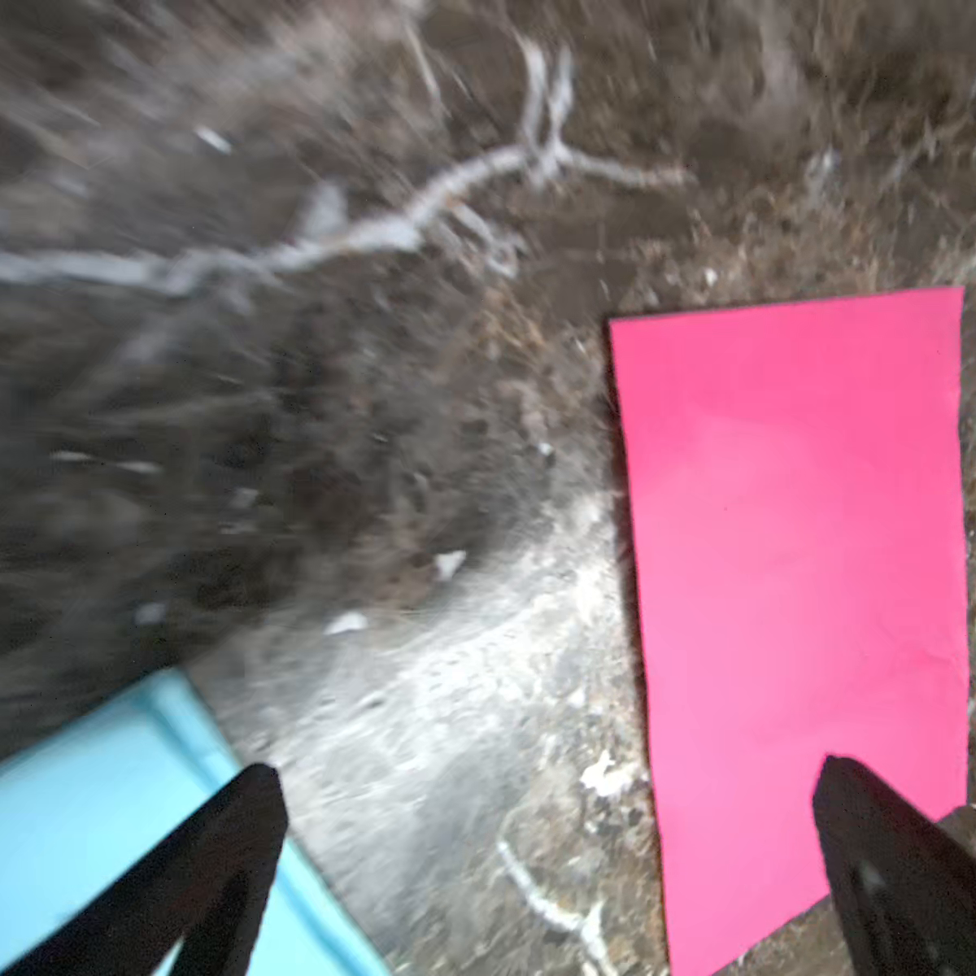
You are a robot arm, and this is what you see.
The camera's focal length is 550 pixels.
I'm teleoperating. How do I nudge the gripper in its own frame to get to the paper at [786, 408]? 3.3 inches to the right, 0.9 inches up, 4.4 inches forward
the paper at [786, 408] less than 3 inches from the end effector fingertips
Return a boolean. False
